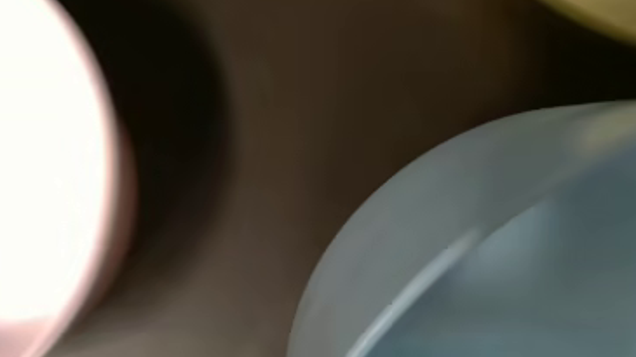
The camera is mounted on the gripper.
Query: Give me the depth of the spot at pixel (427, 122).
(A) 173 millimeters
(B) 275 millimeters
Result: (A)
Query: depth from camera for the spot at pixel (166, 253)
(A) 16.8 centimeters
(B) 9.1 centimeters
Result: (A)
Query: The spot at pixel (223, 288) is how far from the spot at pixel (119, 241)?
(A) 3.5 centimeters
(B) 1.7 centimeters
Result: (A)
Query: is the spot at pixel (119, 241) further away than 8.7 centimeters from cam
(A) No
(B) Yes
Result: (B)
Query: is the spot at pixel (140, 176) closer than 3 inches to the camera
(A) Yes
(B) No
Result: (B)
